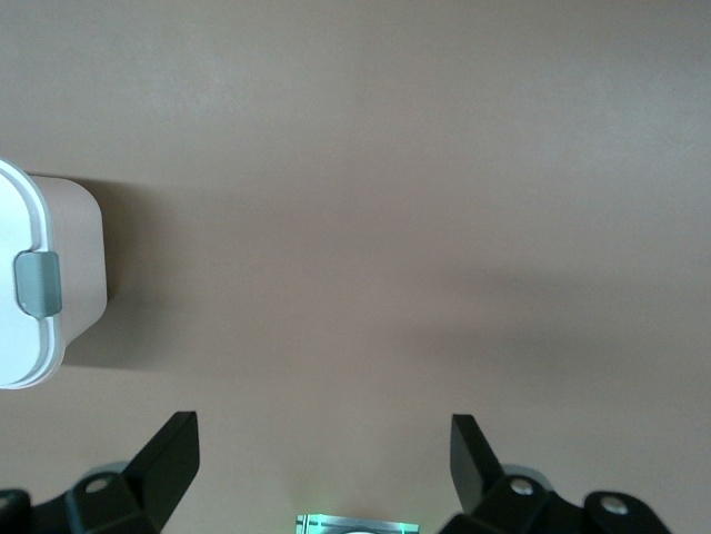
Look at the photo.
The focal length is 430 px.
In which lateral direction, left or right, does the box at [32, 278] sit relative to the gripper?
left

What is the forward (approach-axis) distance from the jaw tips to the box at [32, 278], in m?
0.255

